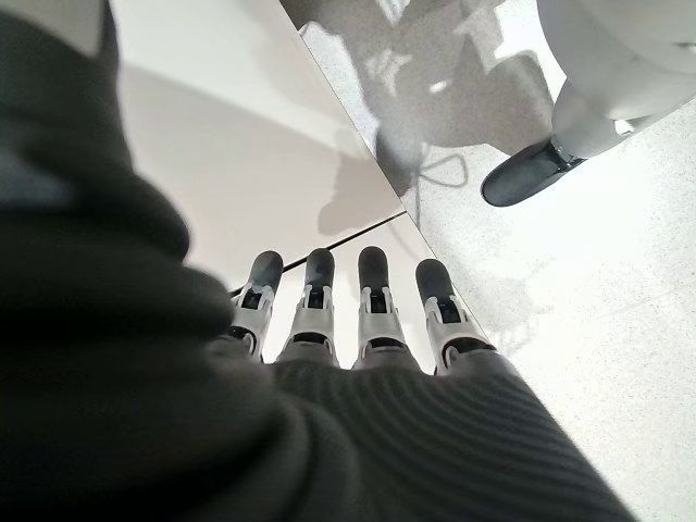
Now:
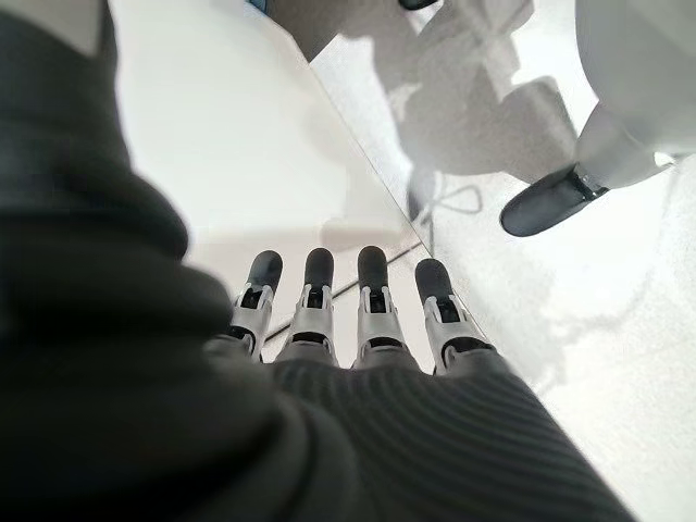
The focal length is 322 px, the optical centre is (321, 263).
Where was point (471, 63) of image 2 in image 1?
[458, 35]
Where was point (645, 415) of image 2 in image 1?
[605, 369]
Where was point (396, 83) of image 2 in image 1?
[385, 53]
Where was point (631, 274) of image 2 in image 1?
[598, 241]
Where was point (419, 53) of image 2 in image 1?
[408, 23]
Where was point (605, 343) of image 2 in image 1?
[571, 304]
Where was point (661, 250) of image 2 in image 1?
[627, 219]
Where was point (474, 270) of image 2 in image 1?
[456, 239]
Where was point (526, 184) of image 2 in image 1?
[507, 156]
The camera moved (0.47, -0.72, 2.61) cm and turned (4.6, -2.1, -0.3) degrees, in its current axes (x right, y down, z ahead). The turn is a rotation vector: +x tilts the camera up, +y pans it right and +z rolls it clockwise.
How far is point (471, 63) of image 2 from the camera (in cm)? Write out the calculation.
Match in image 1: (458, 35)
Lens distortion: small
Corrected for the turn = (458, 35) rotated by (-4.6, 2.1, 0.3) degrees = (466, 69)
Disparity in y = 69 - 63 = 6 px, too small to triangulate
Depth by eye ≈ 48.9 cm
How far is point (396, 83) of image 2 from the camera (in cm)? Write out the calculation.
Match in image 1: (385, 53)
Lens distortion: small
Corrected for the turn = (385, 53) rotated by (-4.6, 2.1, 0.3) degrees = (395, 87)
Disparity in y = 87 - 83 = 4 px, too small to triangulate
Depth by eye ≈ 54.3 cm
